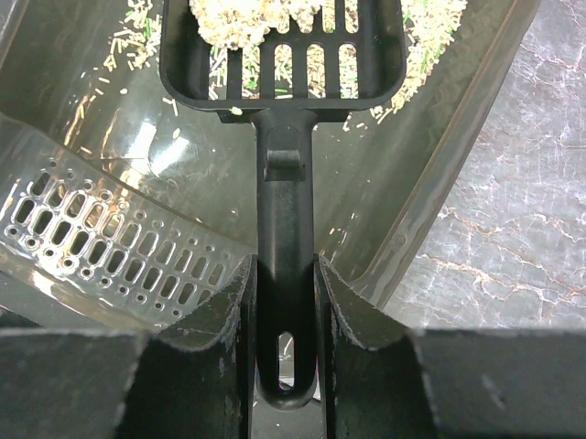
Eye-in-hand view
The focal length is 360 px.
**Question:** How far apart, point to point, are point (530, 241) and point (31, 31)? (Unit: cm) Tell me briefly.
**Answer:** They're about 39.1 centimetres apart.

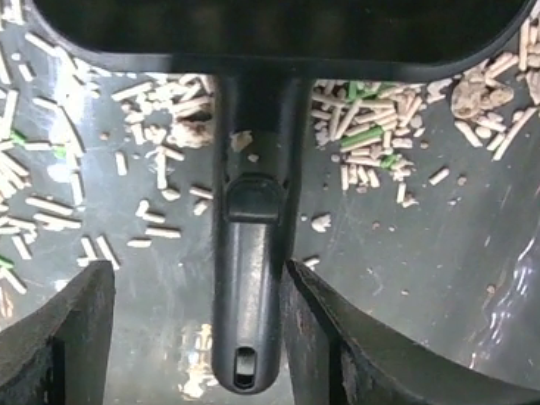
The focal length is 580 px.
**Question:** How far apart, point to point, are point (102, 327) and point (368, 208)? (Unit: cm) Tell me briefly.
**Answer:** They're about 8.3 centimetres apart.

